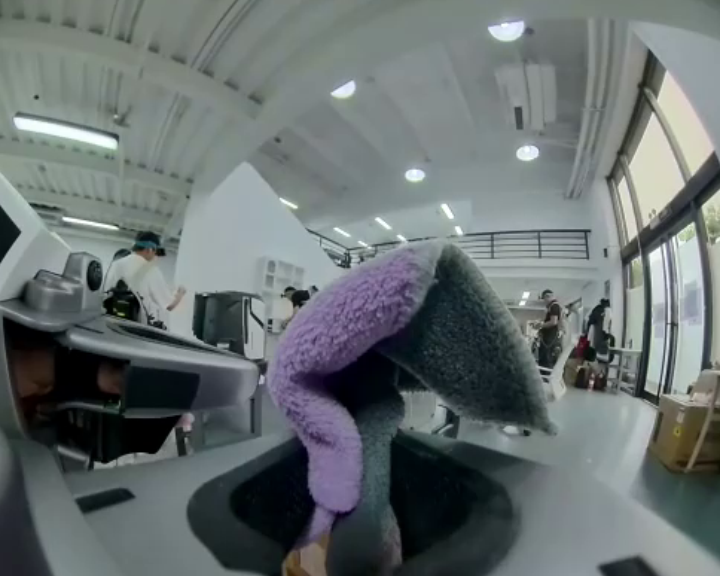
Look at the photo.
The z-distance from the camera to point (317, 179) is 5.73 m.
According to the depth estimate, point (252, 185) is 3.64 m from the camera.
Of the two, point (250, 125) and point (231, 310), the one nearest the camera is point (250, 125).
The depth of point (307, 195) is 5.84 m.
